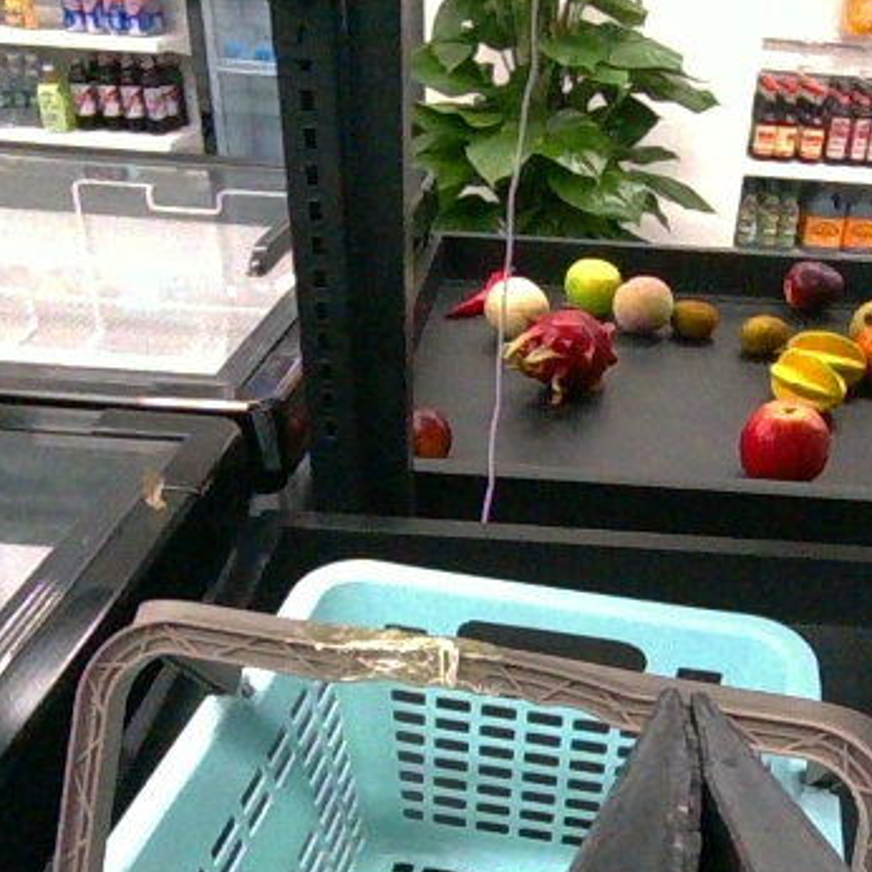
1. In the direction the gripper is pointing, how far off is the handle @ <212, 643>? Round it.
20cm.
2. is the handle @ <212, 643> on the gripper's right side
No.
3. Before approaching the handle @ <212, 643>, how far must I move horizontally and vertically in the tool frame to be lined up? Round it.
13cm left, 14cm down.
